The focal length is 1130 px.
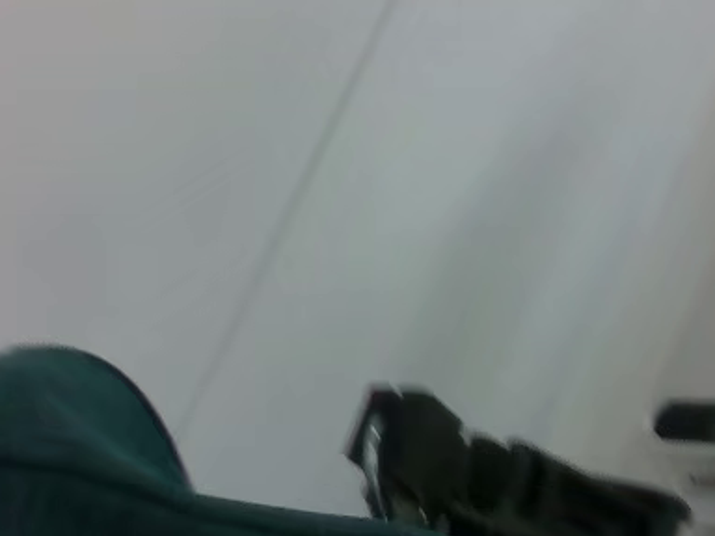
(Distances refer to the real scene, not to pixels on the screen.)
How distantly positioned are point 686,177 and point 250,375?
0.872m

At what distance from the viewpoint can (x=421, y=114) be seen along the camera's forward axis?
831mm

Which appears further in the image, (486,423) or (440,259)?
(486,423)

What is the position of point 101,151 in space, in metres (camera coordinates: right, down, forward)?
(-0.128, -0.058, 0.573)

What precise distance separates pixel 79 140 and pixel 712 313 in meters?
1.332

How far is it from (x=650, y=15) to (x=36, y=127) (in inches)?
30.69

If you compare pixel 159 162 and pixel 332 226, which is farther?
pixel 332 226

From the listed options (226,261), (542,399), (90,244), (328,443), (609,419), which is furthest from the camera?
(609,419)

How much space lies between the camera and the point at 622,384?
1.558 metres

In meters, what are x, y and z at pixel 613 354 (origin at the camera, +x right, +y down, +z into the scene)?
(0.331, 0.112, 1.465)

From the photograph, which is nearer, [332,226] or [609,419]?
[332,226]

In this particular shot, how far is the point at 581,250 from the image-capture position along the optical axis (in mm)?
1233

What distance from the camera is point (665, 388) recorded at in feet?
5.567

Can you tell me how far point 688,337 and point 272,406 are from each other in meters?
1.065

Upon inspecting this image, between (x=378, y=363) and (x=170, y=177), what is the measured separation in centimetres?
33.9

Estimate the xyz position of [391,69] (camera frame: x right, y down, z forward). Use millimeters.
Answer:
(23, -133, 776)

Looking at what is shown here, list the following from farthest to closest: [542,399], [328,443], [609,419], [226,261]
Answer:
[609,419], [542,399], [328,443], [226,261]

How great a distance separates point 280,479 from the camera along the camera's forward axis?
0.841 meters

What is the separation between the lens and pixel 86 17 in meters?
0.539

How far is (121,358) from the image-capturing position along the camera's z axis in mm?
639

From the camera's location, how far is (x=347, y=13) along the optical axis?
27.99 inches

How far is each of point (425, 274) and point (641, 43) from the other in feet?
1.302

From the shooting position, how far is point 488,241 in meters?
1.011
